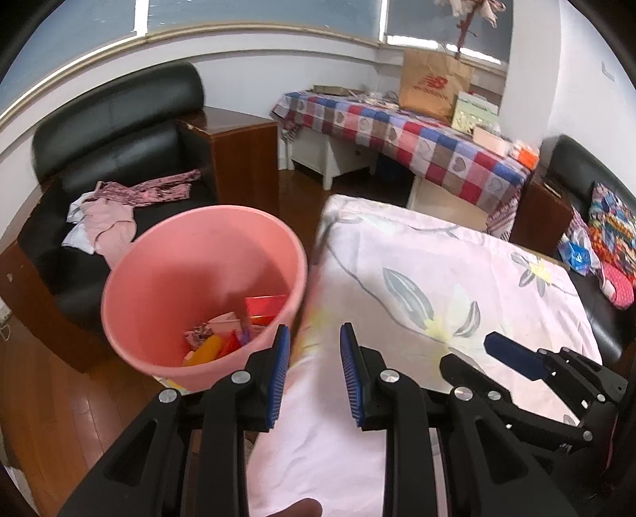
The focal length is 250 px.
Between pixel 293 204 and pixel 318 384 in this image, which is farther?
pixel 293 204

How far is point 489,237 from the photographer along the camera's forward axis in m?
0.328

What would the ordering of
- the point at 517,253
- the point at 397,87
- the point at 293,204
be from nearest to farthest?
1. the point at 517,253
2. the point at 293,204
3. the point at 397,87

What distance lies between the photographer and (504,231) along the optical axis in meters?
0.611

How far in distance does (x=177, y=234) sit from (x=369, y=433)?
0.315 m

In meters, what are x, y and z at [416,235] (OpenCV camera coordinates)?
(0.141, -0.049, 0.323)

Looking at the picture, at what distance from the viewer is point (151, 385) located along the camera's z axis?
0.549 meters

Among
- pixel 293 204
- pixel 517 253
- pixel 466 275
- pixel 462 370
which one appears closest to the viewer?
pixel 462 370

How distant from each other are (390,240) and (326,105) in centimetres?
101.9

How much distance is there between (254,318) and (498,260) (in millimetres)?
353

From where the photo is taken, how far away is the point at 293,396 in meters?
0.173

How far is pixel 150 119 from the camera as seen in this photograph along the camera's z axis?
63.9 centimetres

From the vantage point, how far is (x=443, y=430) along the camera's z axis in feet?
0.206

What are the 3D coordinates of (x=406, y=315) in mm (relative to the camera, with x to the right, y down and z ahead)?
(94, 48, 241)

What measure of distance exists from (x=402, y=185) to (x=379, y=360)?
1613 mm

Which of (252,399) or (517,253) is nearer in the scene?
(252,399)

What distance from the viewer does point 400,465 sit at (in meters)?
0.043

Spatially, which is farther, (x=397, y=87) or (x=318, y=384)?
(x=397, y=87)

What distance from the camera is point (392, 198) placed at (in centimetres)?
134.8

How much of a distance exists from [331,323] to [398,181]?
152.2 centimetres

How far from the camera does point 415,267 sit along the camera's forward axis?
289 mm

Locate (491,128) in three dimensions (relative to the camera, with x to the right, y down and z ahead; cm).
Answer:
(71.8, -57.9, 68.3)

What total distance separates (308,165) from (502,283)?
1.332 m
